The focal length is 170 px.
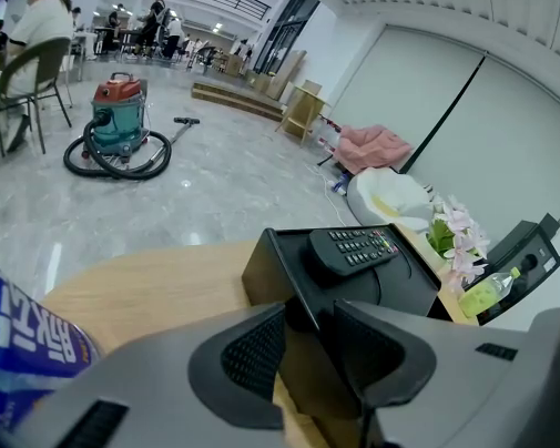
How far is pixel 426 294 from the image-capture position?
14.2 cm

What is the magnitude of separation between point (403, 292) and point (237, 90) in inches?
145.94

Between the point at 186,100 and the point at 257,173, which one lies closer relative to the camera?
the point at 257,173

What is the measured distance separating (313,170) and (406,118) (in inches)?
57.56

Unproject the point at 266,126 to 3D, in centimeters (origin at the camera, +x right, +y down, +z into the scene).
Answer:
(-23.4, -146.1, 234.2)

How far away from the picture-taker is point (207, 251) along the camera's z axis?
0.594ft

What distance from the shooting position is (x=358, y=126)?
215.8 cm

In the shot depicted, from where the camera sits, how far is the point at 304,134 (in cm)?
214.5

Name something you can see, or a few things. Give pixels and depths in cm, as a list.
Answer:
- lid remote [354,248]: 14.4 cm

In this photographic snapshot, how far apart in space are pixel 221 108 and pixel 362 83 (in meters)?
2.23

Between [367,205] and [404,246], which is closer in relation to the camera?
[404,246]

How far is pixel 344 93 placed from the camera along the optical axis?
228.8 cm

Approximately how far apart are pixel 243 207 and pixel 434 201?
6.219 feet

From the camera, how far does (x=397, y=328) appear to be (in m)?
0.06

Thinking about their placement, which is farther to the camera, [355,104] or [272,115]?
[272,115]

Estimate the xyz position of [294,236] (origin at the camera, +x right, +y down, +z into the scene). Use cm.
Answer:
(1.2, 1.1, 14.4)

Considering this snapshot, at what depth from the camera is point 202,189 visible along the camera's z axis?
92.9 centimetres

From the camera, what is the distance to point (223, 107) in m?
2.30
